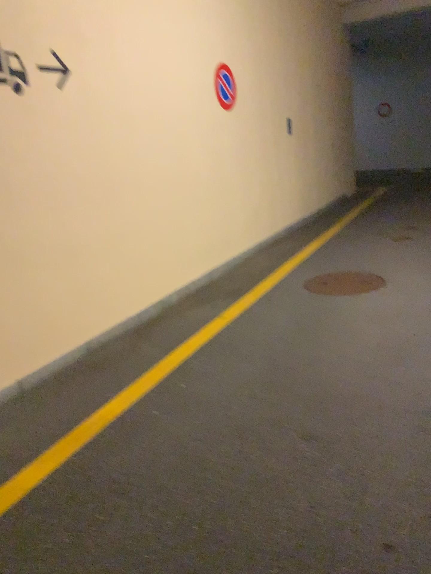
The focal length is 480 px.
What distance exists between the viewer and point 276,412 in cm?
261

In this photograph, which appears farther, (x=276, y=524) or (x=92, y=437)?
(x=92, y=437)

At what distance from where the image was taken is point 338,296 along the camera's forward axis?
433 cm

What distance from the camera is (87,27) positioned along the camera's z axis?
11.8 ft

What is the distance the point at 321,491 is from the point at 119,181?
290 centimetres

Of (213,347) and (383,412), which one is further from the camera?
(213,347)

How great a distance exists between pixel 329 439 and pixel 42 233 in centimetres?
228

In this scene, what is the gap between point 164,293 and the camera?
4.59 m

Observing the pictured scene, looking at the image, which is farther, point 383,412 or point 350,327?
point 350,327

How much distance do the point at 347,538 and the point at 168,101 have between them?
13.0 feet

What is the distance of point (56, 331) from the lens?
344cm

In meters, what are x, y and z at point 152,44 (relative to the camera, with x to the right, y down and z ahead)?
(-0.56, -2.12, 4.28)

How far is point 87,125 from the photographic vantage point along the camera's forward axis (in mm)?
3633

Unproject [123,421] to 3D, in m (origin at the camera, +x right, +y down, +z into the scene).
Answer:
(-0.51, 0.79, 2.68)

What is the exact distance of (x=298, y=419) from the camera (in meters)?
2.51

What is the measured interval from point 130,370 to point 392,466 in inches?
74.1

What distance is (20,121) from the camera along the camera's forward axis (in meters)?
3.10

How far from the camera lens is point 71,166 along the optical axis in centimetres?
351

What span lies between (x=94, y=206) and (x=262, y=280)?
2.00 meters

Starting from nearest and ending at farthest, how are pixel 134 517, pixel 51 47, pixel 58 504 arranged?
pixel 134 517 < pixel 58 504 < pixel 51 47

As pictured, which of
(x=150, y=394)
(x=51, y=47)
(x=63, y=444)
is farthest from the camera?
(x=51, y=47)

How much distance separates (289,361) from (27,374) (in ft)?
5.87

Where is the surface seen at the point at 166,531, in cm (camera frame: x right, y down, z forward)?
(-19, 98, 186)
